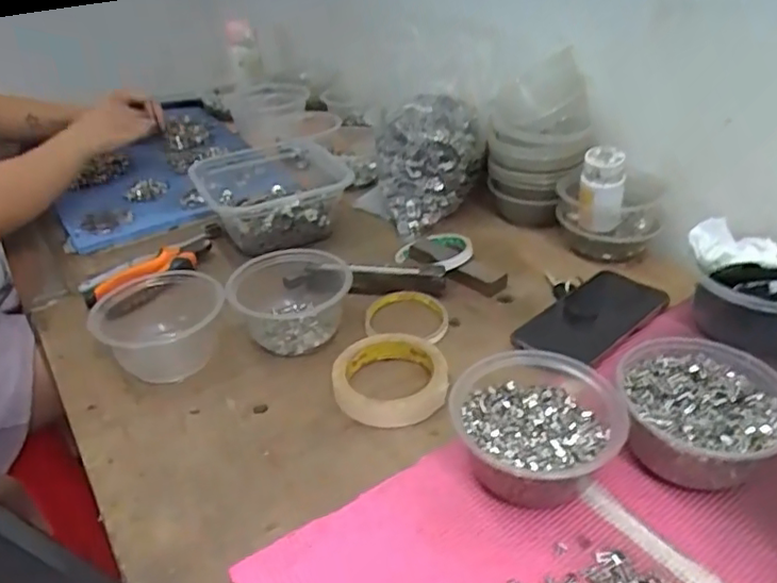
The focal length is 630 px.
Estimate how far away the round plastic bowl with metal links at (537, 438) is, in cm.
44.8
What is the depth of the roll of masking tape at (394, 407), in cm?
54.9
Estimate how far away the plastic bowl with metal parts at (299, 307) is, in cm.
61.6
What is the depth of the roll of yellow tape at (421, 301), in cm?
63.3
